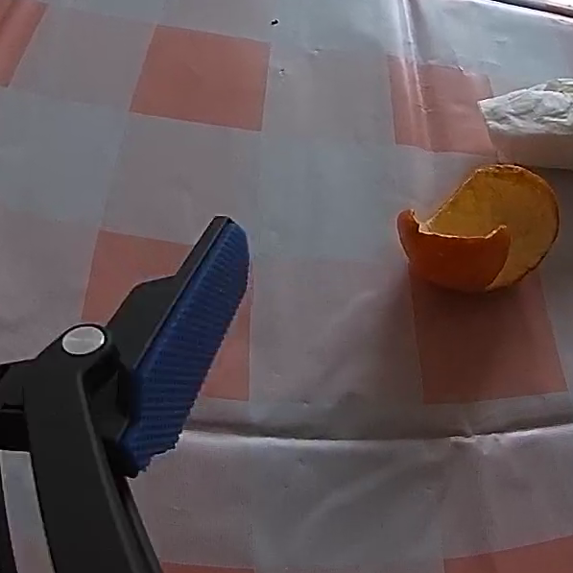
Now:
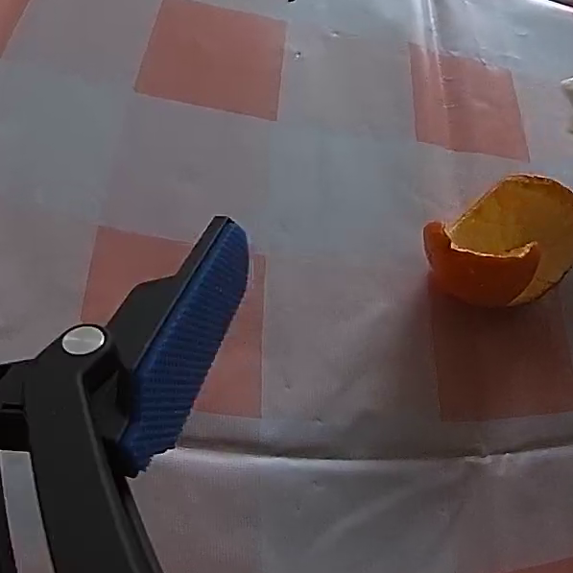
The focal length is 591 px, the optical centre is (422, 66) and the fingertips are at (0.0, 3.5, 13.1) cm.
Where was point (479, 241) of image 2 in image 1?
[452, 228]
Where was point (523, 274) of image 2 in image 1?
[495, 256]
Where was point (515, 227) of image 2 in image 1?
[491, 217]
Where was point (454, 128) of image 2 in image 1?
[433, 130]
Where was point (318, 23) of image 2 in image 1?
[300, 42]
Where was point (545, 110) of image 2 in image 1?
[523, 111]
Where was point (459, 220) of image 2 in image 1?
[435, 212]
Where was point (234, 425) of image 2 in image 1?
[225, 408]
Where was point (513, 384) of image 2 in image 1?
[496, 366]
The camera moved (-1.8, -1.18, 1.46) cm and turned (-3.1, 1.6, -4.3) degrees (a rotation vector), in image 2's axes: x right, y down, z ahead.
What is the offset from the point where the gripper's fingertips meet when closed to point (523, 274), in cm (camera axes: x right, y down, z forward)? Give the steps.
Same point in image 1: (495, 256)
Lens distortion: large, but it has little effect on this depth
With the camera's turn undone = (495, 256) rotated by (3.1, -1.6, 4.3) degrees = (464, 225)
Shift in x = 464 - 523 = -59 px
Pixels from centre = 464 - 422 = 42 px
Depth = (focal length × move right - pixels from centre × move ahead) / shift = (591 × (-1.8) - 42 × 1.46) / (-59) = (-1063.8 - 61.32) / (-59) = -1125.12 / (-59) = 19.1 cm
Right of the camera ≈ 3.5 cm
Down from the camera ≈ 7.1 cm
From the fingertips = (right, down, depth) - fingertips = (3.5, 7.1, 19.1) - (0.0, 3.5, 13.1) = (3.5, 3.6, 6.0) cm
Would closing now pinch that exact spot? no
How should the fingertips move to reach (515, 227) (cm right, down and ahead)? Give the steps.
Same point in image 1: (491, 217)
Lens distortion: small
With the camera's turn undone = (491, 217) rotated by (3.1, -1.6, 4.3) degrees = (463, 187)
Shift in x = 463 - 515 = -52 px
Pixels from centre = 463 - 422 = 41 px
Depth = (focal length × move right - pixels from centre × move ahead) / shift = (591 × (-1.8) - 41 × 1.46) / (-52) = (-1063.8 - 59.86) / (-52) = -1123.66 / (-52) = 21.6 cm
Right of the camera ≈ 3.5 cm
Down from the camera ≈ 6.1 cm
From the fingertips = (right, down, depth) - fingertips = (3.5, 6.1, 21.6) - (0.0, 3.5, 13.1) = (3.5, 2.6, 8.5) cm
Would closing now pinch that exact spot? no
